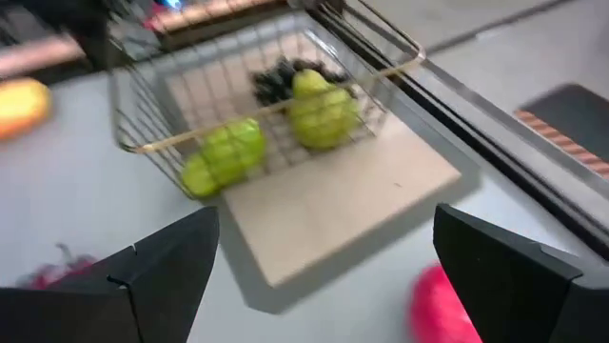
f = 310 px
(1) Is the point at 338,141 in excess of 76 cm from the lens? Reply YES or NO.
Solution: NO
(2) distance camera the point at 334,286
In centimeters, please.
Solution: 28.1
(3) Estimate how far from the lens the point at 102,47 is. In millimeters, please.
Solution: 465
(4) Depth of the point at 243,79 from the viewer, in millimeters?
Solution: 472
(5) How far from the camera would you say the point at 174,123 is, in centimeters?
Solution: 41.9
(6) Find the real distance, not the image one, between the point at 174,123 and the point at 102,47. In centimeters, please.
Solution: 18.5
